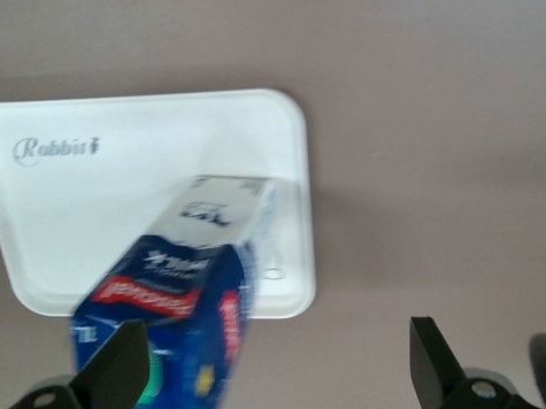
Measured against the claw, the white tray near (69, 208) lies left.
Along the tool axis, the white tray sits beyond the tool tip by 257 mm.
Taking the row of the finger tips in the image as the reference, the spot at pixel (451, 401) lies below it.
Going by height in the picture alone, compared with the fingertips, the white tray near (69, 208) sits higher.
